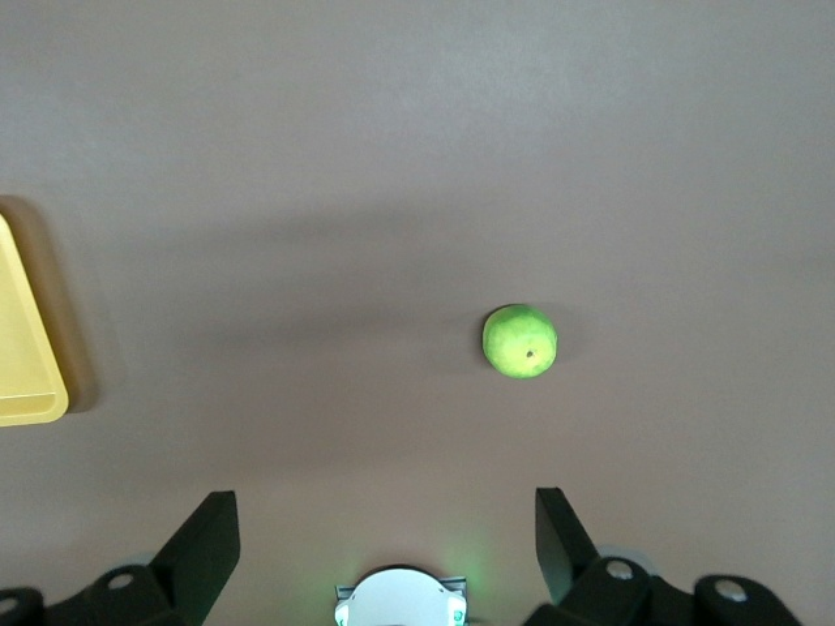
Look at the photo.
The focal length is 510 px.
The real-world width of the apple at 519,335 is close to 77 mm.
